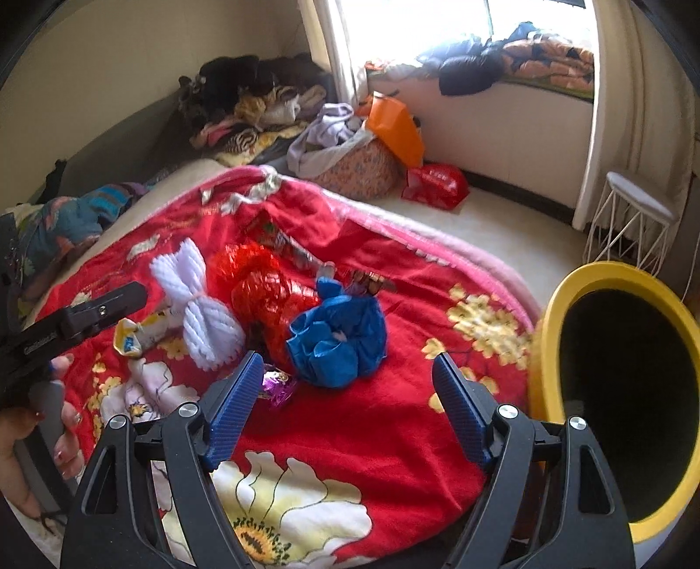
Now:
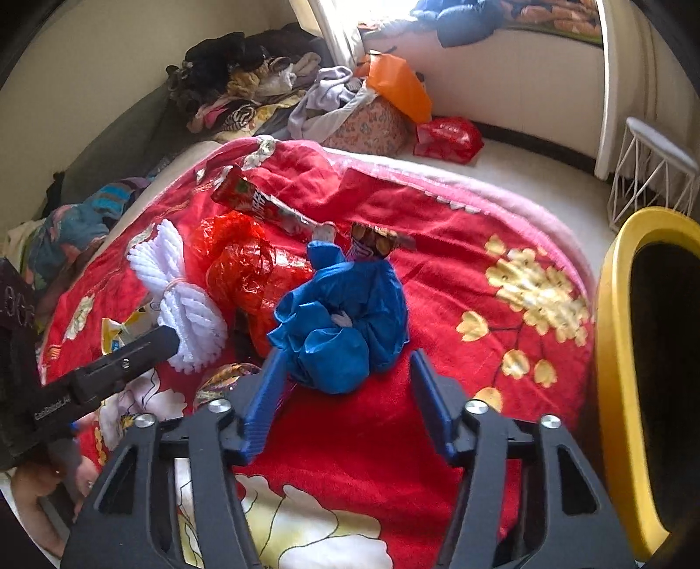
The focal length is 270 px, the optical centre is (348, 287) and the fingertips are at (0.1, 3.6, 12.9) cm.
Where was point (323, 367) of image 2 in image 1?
[326, 368]
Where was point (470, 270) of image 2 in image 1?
[435, 308]
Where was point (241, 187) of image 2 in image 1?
[268, 227]
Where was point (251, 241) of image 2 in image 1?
[272, 271]
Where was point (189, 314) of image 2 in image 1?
[213, 322]
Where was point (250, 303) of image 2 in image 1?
[269, 319]
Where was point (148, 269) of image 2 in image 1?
[171, 280]
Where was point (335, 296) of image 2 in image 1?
[336, 319]
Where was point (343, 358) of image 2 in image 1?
[341, 362]
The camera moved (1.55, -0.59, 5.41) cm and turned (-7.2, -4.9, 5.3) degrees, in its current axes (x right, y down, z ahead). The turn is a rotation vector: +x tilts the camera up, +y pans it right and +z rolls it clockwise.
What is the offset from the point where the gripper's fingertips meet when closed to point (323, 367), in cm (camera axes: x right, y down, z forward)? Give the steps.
Same point in image 1: (326, 368)
Lens distortion: small
Without the rotation = (326, 368) rotated by (7.2, 4.9, -5.3) degrees = (355, 333)
Disparity in y = 333 − 367 = -34 px
Pixels from centre = 333 − 287 = 46 px
Depth = (focal length × move down − pixels from centre × move ahead) ÷ disparity = (270 × (-0.59) − 46 × 5.41) ÷ (-34) = (-159.3 − 248.86) ÷ (-34) = -408.16 ÷ (-34) = 12.0 cm
Right of the camera ≈ -1.2 cm
Down from the camera ≈ 3.7 cm
Offset = (right, down, depth) − fingertips = (-1.2, 3.7, 12.0) − (0.1, 3.6, 12.9) = (-1.3, 0.1, -0.9) cm
Would the fingertips close on that exact spot? yes
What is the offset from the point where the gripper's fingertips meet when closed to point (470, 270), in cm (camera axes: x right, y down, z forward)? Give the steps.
Same point in image 1: (435, 308)
Lens distortion: small
Without the rotation = (435, 308) rotated by (7.2, 4.9, -5.3) degrees = (461, 265)
Disparity in x = 461 − 470 = -9 px, too small to triangulate
Estimated depth ≈ 15.6 cm
Right of the camera ≈ 7.6 cm
Down from the camera ≈ -1.1 cm
Offset = (right, down, depth) − fingertips = (7.6, -1.1, 15.6) − (0.1, 3.6, 12.9) = (7.5, -4.7, 2.7) cm
Would the fingertips close on that exact spot? no
